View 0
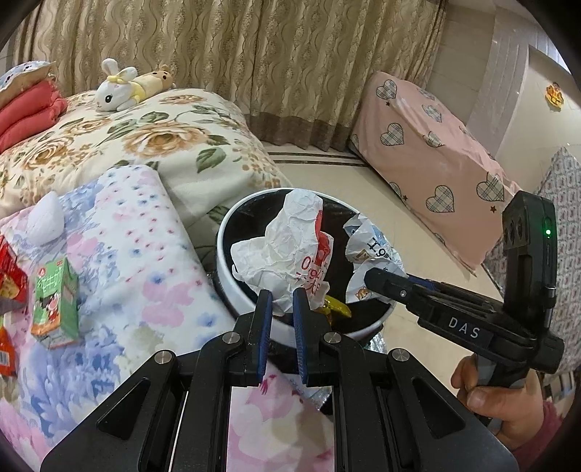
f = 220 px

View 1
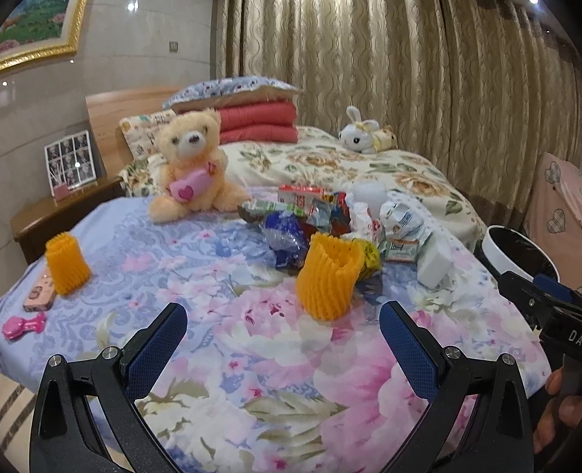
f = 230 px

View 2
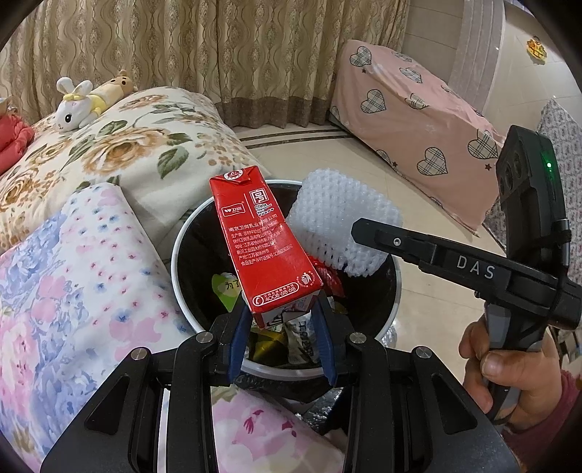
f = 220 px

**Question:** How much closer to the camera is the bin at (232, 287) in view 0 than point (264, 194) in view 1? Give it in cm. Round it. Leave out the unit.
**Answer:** 35

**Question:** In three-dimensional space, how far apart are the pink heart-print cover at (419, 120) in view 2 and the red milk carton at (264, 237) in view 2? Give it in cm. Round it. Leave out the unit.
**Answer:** 145

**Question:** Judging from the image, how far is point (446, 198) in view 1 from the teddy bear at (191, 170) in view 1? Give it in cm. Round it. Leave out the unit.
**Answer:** 64

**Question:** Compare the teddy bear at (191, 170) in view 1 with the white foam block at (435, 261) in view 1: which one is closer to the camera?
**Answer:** white foam block

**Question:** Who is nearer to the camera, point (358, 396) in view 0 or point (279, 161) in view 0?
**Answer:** point (358, 396) in view 0

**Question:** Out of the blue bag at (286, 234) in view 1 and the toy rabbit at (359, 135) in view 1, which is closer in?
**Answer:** blue bag

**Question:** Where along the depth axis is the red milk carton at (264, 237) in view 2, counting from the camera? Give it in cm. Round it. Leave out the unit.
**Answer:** 10

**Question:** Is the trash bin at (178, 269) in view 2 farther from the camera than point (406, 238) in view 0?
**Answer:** no

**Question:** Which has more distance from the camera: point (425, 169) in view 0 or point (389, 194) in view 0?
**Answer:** point (389, 194) in view 0

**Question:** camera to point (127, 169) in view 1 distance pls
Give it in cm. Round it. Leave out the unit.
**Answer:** 85

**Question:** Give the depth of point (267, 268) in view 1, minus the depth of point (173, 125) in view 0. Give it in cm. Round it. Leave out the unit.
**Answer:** -11

